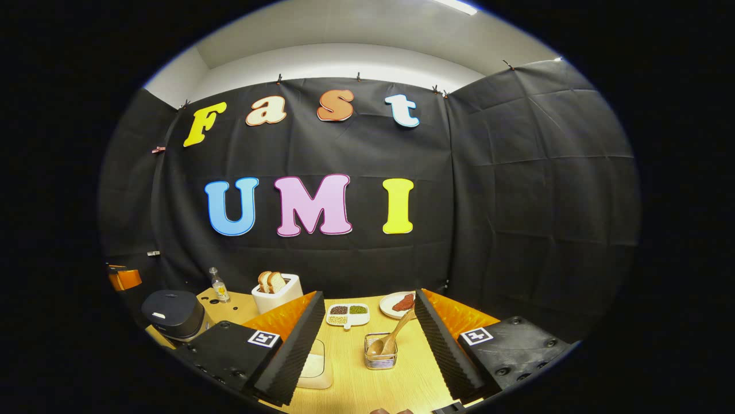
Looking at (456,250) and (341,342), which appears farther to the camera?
(456,250)

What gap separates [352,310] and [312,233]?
1.416 ft

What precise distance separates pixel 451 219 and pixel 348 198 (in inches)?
24.88

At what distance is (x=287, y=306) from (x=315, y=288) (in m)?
0.82

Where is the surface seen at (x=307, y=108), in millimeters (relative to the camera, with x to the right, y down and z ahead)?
(-323, -638, 813)

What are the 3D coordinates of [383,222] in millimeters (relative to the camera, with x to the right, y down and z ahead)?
(85, 61, 935)

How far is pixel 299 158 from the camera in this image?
2.639 feet

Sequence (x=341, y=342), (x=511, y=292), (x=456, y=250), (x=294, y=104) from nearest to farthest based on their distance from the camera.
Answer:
(x=341, y=342)
(x=511, y=292)
(x=294, y=104)
(x=456, y=250)

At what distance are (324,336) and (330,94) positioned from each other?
130.4cm

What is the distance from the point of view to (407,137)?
100.7 cm

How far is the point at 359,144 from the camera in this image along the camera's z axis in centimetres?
90.4

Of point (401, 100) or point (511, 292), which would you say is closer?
point (511, 292)

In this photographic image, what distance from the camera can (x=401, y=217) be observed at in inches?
37.69

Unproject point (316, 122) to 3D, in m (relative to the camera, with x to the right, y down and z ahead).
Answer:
(-0.262, -0.527, 0.831)

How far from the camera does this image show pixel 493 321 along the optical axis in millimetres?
70

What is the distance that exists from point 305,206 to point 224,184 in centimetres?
46.7

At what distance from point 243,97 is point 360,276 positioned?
141.1cm

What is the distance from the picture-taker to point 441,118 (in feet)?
3.55

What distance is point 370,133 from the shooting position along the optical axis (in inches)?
36.46

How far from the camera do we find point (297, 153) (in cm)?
80.2

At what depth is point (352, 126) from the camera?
0.90m

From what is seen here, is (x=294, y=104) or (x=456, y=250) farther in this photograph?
(x=456, y=250)

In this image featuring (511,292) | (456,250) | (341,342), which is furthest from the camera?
(456,250)
